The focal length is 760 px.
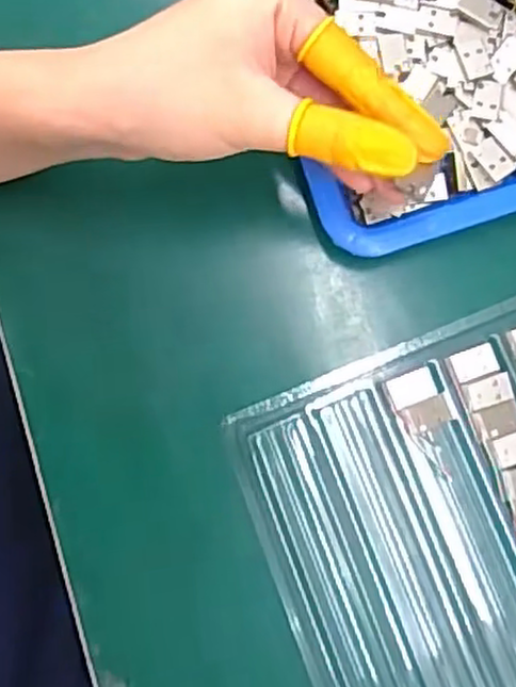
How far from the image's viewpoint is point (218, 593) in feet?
1.084

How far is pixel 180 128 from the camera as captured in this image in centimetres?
25.1

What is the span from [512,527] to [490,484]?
0.060 feet

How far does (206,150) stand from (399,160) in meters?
0.067

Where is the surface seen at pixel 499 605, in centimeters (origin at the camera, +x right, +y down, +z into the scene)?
(9.6, 10.1, 31.7)

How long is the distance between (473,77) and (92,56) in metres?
0.161

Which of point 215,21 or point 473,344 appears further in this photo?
point 473,344

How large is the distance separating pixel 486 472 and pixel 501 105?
15.4 cm

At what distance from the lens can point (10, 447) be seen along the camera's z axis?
348 mm

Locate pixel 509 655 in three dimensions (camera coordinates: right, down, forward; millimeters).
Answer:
(98, 118, 315)

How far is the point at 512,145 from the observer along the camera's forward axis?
31.2 cm

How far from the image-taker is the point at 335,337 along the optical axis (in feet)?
1.084

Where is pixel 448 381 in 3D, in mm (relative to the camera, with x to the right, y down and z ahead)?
(79, 14, 317)

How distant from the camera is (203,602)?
13.01 inches

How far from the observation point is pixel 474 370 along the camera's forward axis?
316mm

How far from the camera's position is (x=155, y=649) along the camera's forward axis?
0.328 m

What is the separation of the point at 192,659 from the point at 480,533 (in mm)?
124

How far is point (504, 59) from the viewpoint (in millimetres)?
309

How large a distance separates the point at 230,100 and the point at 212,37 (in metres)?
0.021
